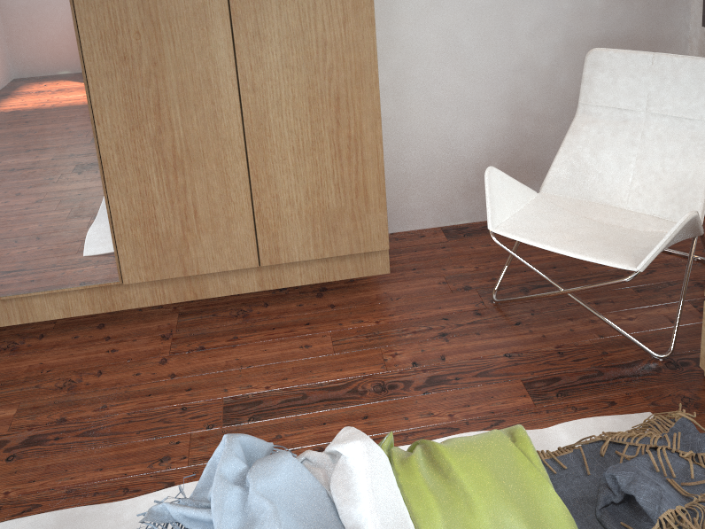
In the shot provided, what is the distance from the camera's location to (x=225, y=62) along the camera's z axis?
7.56ft

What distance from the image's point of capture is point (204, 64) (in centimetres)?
230

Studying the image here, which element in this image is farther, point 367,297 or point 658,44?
point 658,44

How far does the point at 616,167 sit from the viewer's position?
8.86 ft

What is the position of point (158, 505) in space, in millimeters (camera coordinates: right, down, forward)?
(-362, 443, 1585)

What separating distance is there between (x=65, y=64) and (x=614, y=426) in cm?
185

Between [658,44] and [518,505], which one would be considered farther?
[658,44]

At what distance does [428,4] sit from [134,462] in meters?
1.87

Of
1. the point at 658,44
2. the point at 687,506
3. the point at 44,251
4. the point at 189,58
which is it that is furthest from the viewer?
the point at 658,44

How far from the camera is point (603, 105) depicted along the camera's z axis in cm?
272

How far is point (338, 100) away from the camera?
2.41 metres

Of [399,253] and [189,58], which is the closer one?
[189,58]

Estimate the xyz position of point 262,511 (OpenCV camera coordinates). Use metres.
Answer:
(-0.15, 0.42, 1.46)

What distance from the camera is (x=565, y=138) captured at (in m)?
2.79

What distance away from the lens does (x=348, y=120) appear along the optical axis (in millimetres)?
2440

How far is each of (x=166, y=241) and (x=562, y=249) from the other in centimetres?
125

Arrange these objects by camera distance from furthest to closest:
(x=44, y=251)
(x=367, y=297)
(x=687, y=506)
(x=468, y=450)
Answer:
(x=367, y=297) > (x=44, y=251) > (x=468, y=450) > (x=687, y=506)

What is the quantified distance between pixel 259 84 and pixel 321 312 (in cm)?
86

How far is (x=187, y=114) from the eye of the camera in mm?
2364

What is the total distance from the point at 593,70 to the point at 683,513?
1.79 m

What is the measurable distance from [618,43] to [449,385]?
165 centimetres

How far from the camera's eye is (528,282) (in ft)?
9.36

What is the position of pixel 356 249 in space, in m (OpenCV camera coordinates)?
(0.01, -0.05, 2.65)
